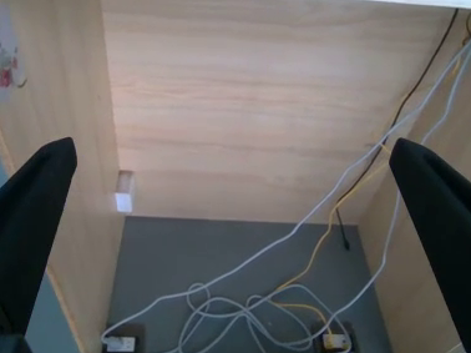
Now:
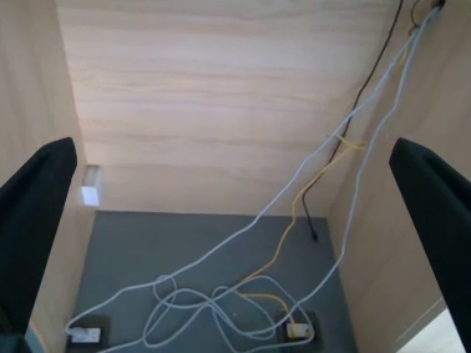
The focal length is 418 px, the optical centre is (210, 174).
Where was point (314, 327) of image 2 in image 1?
[351, 338]
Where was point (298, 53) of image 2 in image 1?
[345, 61]
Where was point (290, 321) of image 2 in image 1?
[328, 332]
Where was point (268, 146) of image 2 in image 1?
[306, 154]
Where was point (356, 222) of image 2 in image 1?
[395, 232]
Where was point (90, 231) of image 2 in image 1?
[120, 237]
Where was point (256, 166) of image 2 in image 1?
[291, 174]
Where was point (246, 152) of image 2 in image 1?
[282, 160]
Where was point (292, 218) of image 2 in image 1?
[327, 227]
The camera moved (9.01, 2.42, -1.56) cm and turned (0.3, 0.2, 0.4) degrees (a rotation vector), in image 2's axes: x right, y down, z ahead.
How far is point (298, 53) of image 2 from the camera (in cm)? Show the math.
In image 1: (345, 61)
Lens distortion: small
With the camera's turn undone = (345, 61) rotated by (-0.3, -0.2, -0.4) degrees = (342, 63)
Shift in x = 342 - 298 = 44 px
Pixels from centre = 342 - 210 = 132 px
Depth = (focal length * move right - pixels from centre * move ahead) / shift = (418 * 9.01 - 132 * (-1.56)) / 44 = (3766.18 - (-205.92)) / 44 = 3972.1 / 44 = 90.3 cm
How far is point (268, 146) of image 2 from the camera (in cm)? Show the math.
In image 1: (306, 154)
Lens distortion: small
With the camera's turn undone = (306, 154) rotated by (-0.3, -0.2, -0.4) degrees = (304, 156)
Shift in x = 304 - 268 = 36 px
Pixels from centre = 304 - 210 = 94 px
Depth = (focal length * move right - pixels from centre * move ahead) / shift = (418 * 9.01 - 94 * (-1.56)) / 36 = (3766.18 - (-146.64)) / 36 = 3912.82 / 36 = 108.7 cm
